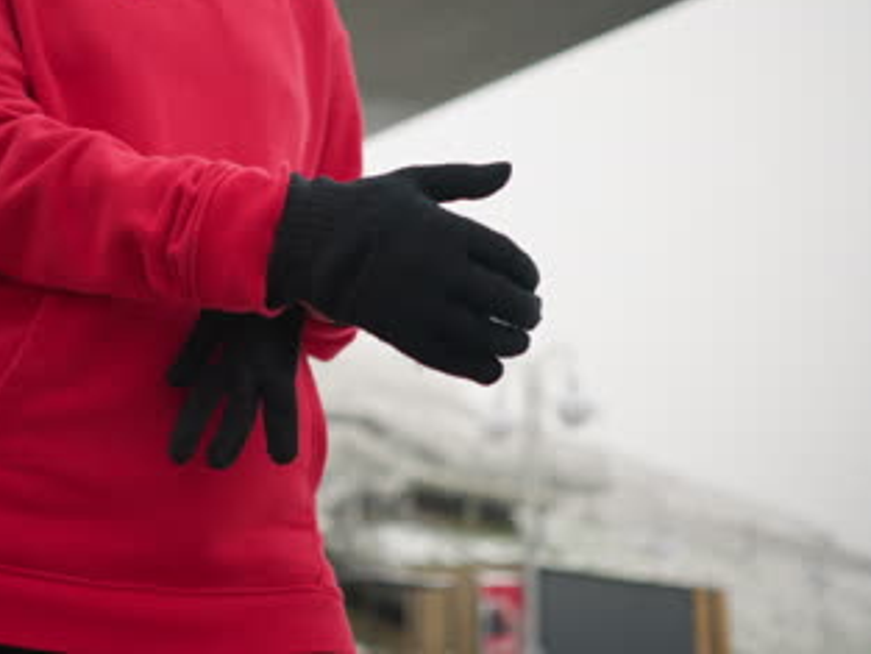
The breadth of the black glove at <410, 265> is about 5.1 inches.
